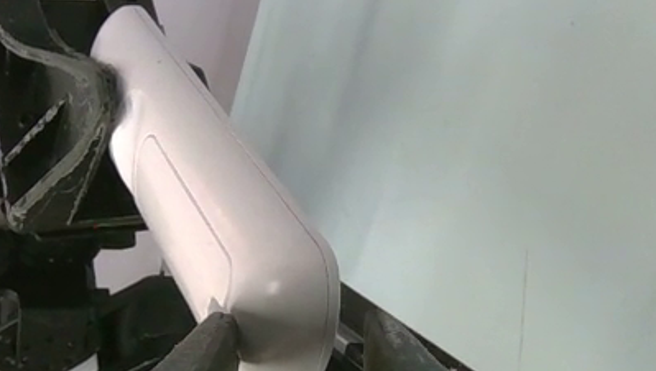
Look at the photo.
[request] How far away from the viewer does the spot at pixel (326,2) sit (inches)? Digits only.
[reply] 23.6
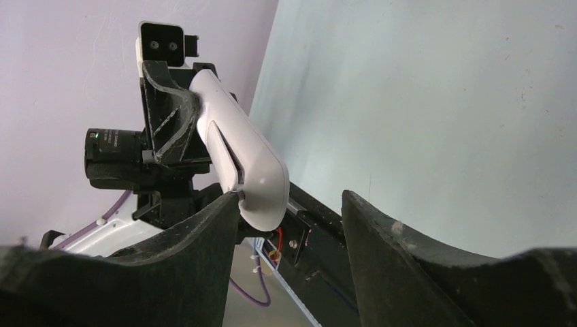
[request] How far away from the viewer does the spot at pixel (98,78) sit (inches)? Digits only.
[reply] 23.6
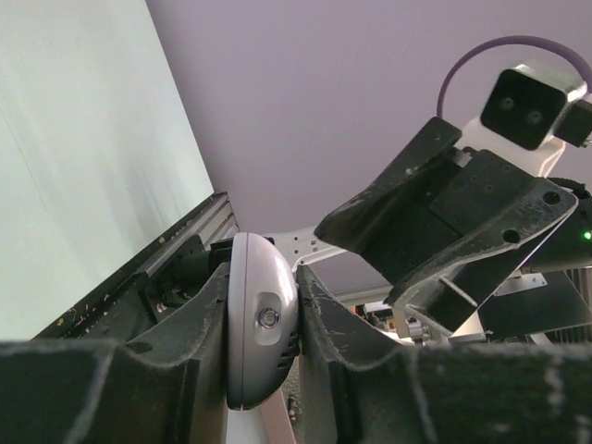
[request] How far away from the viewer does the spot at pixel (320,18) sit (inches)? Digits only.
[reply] 27.7
